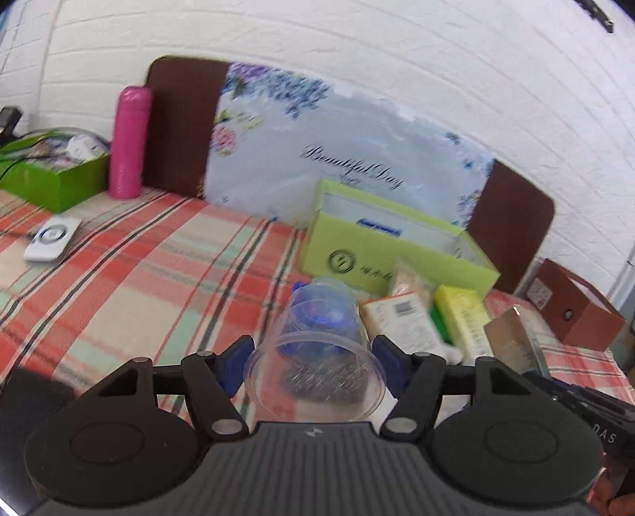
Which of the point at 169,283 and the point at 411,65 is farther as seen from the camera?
the point at 411,65

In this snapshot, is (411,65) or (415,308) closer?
(415,308)

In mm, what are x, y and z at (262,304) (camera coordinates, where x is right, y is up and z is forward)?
(-56, -39, 316)

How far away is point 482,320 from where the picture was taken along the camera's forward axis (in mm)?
325

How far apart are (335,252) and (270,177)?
20.0 centimetres

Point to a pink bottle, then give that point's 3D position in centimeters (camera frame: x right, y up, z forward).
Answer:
[129,143], at (-30.2, 20.6, 38.5)

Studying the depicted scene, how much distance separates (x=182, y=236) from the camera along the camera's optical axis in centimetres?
37.4

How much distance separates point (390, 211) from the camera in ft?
1.598

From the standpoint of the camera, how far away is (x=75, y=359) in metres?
0.177

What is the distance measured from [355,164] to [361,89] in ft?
0.428

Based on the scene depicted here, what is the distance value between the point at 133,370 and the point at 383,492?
0.083 m

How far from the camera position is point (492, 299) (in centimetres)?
49.4

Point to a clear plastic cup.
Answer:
[317, 317]

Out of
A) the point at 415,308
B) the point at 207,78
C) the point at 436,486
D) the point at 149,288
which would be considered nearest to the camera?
the point at 436,486

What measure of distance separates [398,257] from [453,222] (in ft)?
0.712

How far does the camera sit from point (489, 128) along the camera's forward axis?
0.426 metres

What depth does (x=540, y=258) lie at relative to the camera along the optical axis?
545mm

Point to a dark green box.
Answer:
(55,178)

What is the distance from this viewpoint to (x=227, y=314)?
0.945 ft

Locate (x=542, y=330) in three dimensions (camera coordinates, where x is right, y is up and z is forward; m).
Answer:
(0.460, -0.124, 0.453)
